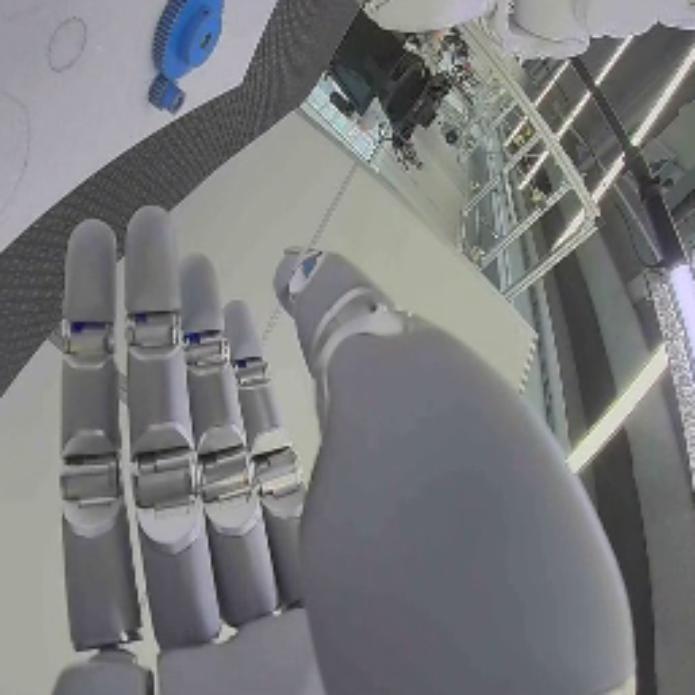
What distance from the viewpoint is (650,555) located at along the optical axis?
133.9 centimetres

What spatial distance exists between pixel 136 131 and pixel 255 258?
0.74 metres

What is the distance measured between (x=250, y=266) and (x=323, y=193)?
0.29 meters

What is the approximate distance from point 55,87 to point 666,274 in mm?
825

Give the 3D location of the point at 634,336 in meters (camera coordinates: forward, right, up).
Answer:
(1.863, 1.769, 0.089)

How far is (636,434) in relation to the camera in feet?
5.35

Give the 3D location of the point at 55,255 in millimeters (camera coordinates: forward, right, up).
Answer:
(208, -205, 56)

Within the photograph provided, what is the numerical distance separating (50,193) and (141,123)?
0.09 m

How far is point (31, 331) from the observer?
219mm

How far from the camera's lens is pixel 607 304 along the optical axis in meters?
2.11

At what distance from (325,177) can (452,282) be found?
1.657ft

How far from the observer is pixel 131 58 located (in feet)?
0.57

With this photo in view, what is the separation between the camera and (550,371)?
2.15 meters

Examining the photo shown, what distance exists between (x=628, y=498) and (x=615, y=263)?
4.309ft

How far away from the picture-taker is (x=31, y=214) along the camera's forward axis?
0.16m

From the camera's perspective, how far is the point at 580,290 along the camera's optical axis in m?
2.34

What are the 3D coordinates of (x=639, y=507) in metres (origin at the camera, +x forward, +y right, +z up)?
(1.483, 1.540, -0.636)

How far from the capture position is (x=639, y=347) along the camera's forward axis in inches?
71.13
